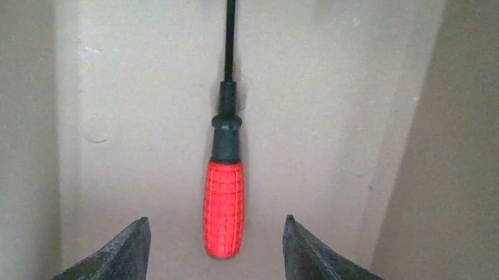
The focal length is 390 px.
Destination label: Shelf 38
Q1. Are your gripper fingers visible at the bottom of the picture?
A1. Yes, they are.

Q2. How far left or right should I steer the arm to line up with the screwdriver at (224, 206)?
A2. Right: 0.4 centimeters.

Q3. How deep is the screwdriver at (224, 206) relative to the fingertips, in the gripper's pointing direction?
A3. 4.5 centimeters.

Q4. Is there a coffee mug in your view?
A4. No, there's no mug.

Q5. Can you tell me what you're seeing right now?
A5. I see a tool like a screwdriver, with a red and black handle and a dark shaft, lying on a pale surface between my two dark gripper fingers.

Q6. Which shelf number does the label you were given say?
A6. The label says shelf 38.

